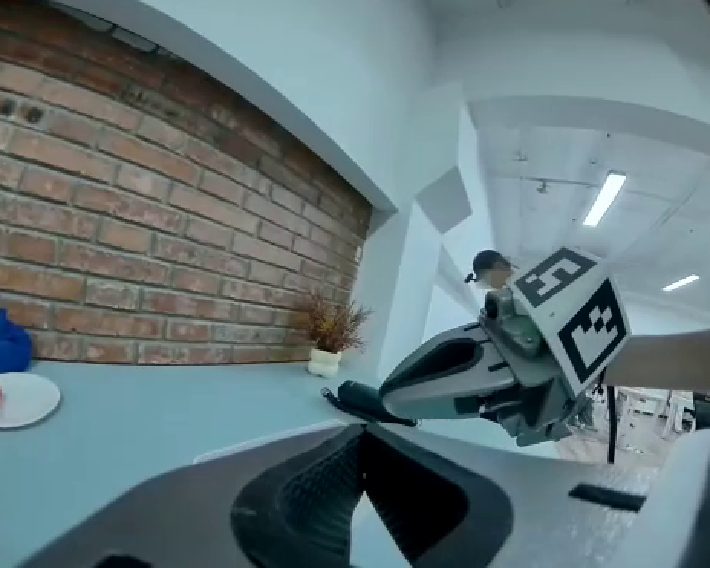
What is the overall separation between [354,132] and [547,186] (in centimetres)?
308.1

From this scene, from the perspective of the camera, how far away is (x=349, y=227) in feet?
3.051

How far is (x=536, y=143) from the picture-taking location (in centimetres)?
190.1

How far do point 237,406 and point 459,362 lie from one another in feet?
1.293

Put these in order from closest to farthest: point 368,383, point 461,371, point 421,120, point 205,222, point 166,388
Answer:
point 461,371
point 166,388
point 205,222
point 368,383
point 421,120

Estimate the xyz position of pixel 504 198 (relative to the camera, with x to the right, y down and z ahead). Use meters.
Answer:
(2.137, -1.290, 2.956)

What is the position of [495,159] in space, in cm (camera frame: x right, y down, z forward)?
(163.9, -151.5, 237.8)

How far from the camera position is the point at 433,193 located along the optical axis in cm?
95.1

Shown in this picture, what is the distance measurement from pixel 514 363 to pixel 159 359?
64.1 cm

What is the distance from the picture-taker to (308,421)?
0.382 m

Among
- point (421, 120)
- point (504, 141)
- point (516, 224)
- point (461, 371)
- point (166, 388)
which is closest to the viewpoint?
point (461, 371)

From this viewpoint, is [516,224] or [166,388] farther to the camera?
[516,224]

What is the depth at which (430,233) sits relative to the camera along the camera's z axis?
3.639 ft

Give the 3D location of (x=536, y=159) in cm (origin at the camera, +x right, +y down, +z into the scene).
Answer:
(202.7, -146.8, 210.0)

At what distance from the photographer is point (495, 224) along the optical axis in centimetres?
366.7

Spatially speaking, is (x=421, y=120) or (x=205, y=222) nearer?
(x=205, y=222)

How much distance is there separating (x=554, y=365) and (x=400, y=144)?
1.024 meters

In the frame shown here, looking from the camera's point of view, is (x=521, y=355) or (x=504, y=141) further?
(x=504, y=141)

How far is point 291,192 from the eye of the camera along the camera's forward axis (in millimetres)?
690

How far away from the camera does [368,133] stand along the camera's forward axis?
0.733 m

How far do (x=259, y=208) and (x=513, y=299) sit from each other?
2.083ft

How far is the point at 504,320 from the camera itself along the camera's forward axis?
0.519 ft

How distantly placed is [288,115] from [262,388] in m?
0.682
